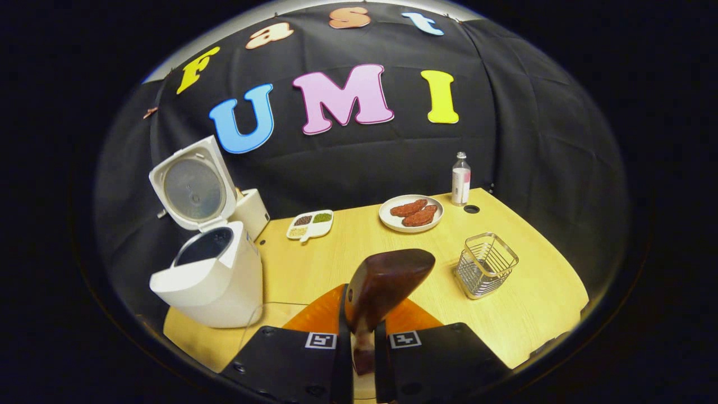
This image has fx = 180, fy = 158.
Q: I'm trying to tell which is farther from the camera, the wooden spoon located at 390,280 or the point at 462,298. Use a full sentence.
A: Seen from the camera, of the wooden spoon located at 390,280 and the point at 462,298 the further one is the point at 462,298.
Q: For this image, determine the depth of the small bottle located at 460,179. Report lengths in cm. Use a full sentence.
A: The range from the camera to the small bottle located at 460,179 is 52.4 cm.
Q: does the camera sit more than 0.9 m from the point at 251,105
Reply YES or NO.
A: NO
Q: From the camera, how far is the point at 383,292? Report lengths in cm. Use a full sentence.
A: The point at 383,292 sits 6.7 cm from the camera.
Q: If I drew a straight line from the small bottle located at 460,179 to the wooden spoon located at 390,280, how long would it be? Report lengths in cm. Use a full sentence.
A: A straight line from the small bottle located at 460,179 to the wooden spoon located at 390,280 would be 57.7 cm long.
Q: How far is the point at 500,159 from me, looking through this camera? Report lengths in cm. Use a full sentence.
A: Looking through the camera, the point at 500,159 is about 75.7 cm away.
